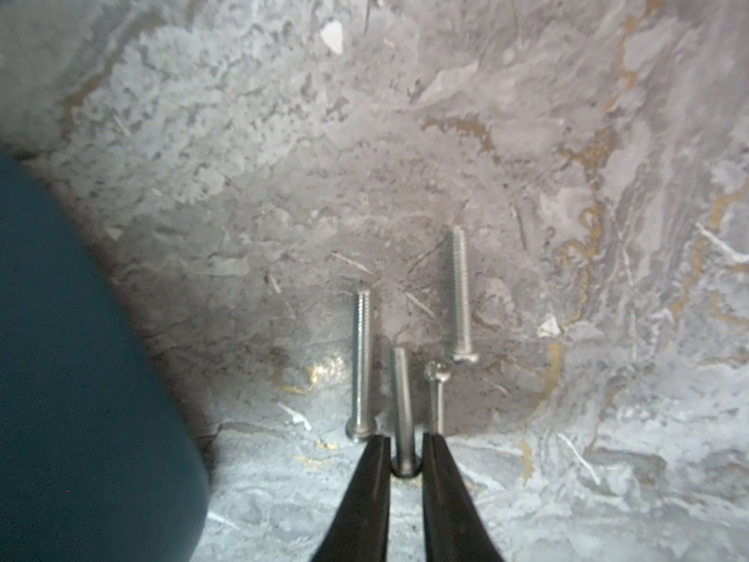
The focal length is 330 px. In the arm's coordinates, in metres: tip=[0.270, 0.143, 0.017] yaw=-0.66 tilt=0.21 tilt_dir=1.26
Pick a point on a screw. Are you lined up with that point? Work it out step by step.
Screw: at (361, 425)
Spot straight below the gripper: (412, 449)
Error right in the image ≈ -0.015 m
Error up in the image ≈ 0.005 m
Image right, in the arm's axes = (cos(yaw), sin(yaw)) = (cos(-0.66), sin(-0.66)) = (0.790, -0.613)
Image up, in the arm's axes = (-sin(yaw), cos(yaw)) = (0.613, 0.790)
Move = error right · image right + error up · image up = -0.015 · (0.790, -0.613) + 0.005 · (0.613, 0.790) = (-0.009, 0.013) m
New position = tip + move = (0.270, 0.143) + (-0.009, 0.013) = (0.261, 0.156) m
Distance to move = √((-0.009)² + 0.013²) = 0.016 m
Lined up (within 0.02 m)? 0.016 < 0.02, so yes
